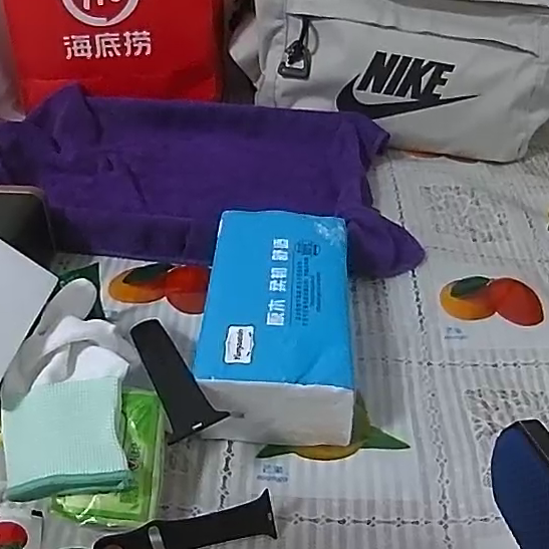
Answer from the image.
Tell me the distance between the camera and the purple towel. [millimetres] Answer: 567 millimetres.
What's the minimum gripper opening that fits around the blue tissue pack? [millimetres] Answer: 84 millimetres.
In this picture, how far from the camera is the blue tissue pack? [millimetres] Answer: 346 millimetres.
